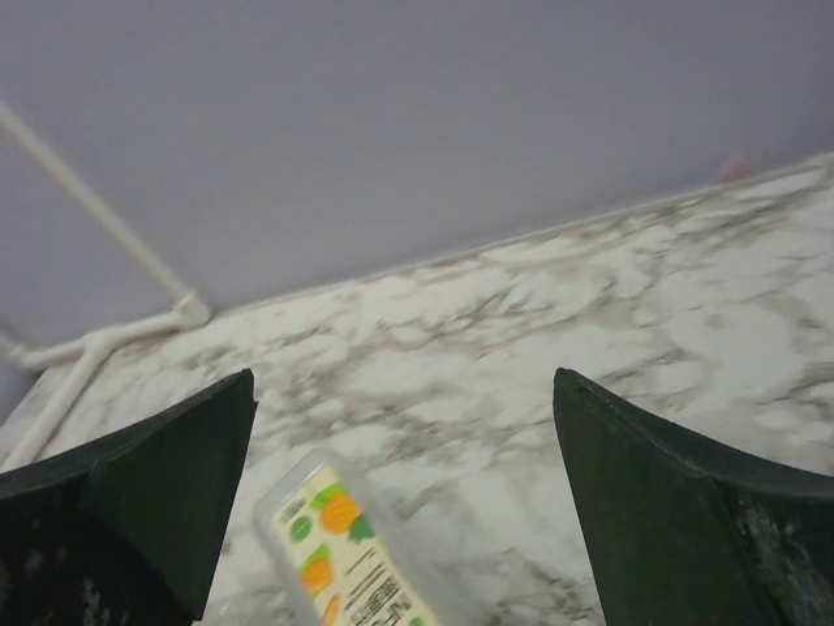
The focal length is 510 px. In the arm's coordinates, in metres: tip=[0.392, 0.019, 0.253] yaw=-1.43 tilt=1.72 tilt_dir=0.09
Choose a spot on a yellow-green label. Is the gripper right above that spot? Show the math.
Yellow-green label: pixel (355, 586)
Spot straight below the gripper: below the image
Gap right in the image ≈ -0.099 m
Gap up in the image ≈ 0.015 m
Image right, in the arm's axes = (cos(yaw), sin(yaw)) = (cos(-1.43), sin(-1.43)) = (0.140, -0.990)
Image up, in the arm's axes = (-sin(yaw), cos(yaw)) = (0.990, 0.140)
Move = gap right · image right + gap up · image up = -0.099 · (0.140, -0.990) + 0.015 · (0.990, 0.140) = (0.001, 0.100) m
Target = tip + move = (0.392, 0.019) + (0.001, 0.100) = (0.393, 0.119) m
Length of the move = √(0.001² + 0.100²) = 0.100 m
Lined up (within 0.02 m)? 0.100 ≥ 0.02, so no
